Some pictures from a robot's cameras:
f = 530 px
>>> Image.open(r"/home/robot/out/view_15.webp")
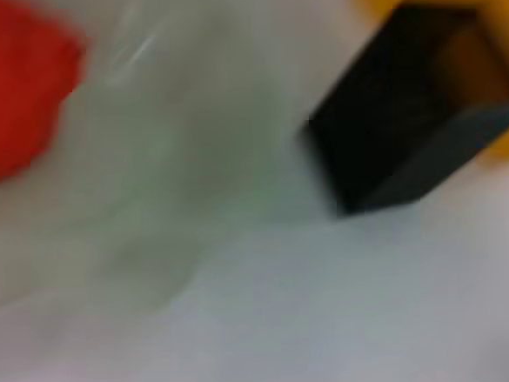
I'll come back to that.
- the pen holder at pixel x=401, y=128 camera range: 289 mm
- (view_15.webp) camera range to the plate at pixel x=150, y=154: 302 mm
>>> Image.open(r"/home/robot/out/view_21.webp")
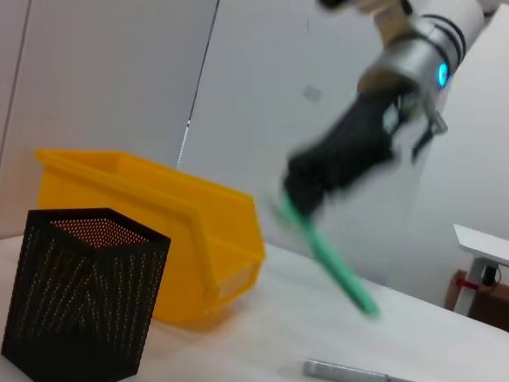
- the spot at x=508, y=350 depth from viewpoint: 683 mm
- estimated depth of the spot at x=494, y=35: 2321 mm
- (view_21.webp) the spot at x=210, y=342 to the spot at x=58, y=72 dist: 342 mm
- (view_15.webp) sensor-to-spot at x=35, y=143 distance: 257 mm
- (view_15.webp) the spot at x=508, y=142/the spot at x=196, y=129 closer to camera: the spot at x=196, y=129
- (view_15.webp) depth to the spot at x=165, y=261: 272 mm
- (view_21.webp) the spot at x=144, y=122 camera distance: 787 mm
